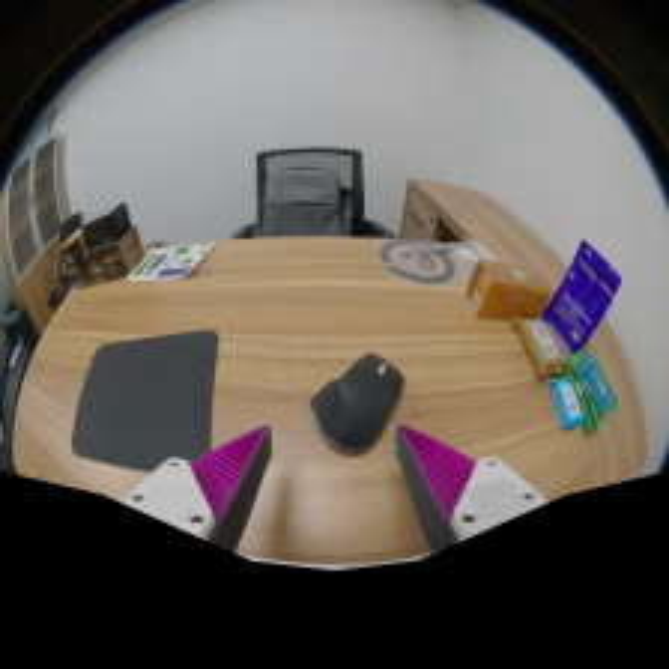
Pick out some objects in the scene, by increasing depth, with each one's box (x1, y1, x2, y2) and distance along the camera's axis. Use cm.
black computer mouse: [311, 352, 403, 454], 23.5 cm
black mouse pad: [72, 332, 218, 472], 26.0 cm
brown cardboard box: [466, 260, 553, 320], 35.2 cm
white printed booklet: [125, 242, 215, 281], 49.0 cm
black office chair: [233, 146, 397, 239], 78.2 cm

